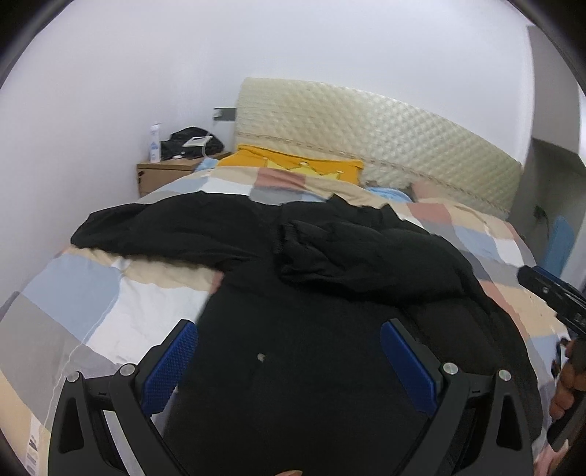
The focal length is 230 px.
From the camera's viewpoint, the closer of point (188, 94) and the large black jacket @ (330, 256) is the large black jacket @ (330, 256).
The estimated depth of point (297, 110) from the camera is 97.3 cm.
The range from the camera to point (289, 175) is 80.5 cm.
